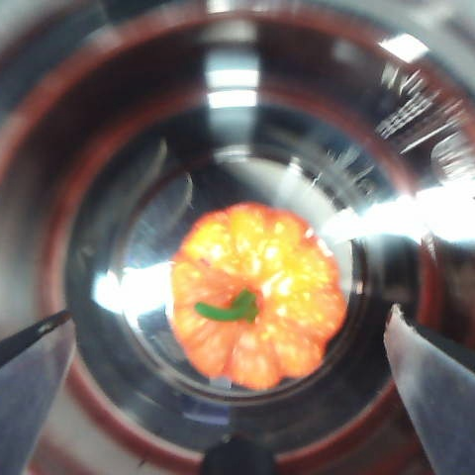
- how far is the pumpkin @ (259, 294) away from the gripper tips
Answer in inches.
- approx. 1.6 inches
